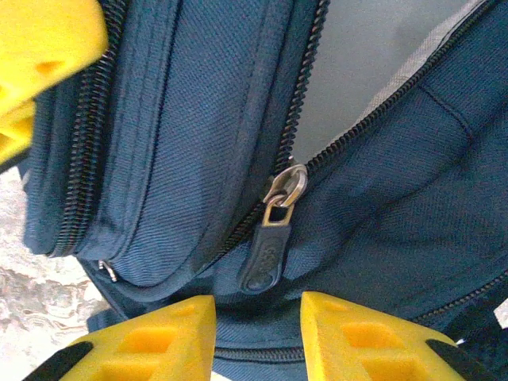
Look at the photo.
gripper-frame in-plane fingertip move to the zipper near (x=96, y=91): 4.3 centimetres to the left / 6.1 centimetres up
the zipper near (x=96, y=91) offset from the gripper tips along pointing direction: 1.5 centimetres
